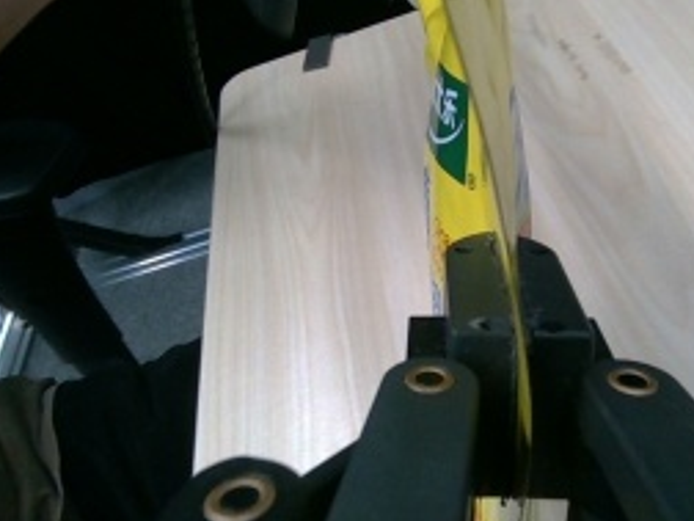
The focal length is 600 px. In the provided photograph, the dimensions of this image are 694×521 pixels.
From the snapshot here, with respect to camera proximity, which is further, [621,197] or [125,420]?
[125,420]

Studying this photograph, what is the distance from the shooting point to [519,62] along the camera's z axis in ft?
1.321

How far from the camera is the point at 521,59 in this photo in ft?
1.323

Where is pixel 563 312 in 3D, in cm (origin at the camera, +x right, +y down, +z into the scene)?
(3.0, 0.7, 8.1)

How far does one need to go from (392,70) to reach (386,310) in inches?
8.59

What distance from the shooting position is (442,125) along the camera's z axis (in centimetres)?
12.5

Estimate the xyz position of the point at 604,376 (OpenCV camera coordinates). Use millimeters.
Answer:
(32, 14, 70)

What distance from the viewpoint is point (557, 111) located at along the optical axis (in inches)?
14.12

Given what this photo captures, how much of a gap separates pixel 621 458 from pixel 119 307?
57.99 inches

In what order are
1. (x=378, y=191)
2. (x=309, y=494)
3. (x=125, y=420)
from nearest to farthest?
(x=309, y=494), (x=378, y=191), (x=125, y=420)

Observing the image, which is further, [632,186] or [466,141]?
[632,186]

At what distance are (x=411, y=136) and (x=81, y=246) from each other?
1.237 metres

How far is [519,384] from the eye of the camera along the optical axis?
78 millimetres

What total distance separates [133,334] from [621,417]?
1.393 m

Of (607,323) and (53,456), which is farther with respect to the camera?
(53,456)

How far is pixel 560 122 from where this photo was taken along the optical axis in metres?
0.352

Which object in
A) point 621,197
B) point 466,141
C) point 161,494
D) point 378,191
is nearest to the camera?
point 466,141

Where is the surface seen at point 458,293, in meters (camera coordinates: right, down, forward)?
(0.017, 0.005, 0.089)

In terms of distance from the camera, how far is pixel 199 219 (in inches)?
59.00

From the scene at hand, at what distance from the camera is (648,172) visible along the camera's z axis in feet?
0.999

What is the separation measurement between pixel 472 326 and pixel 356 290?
9.90 inches

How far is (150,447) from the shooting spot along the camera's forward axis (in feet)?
1.411

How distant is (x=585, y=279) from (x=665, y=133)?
0.361 ft
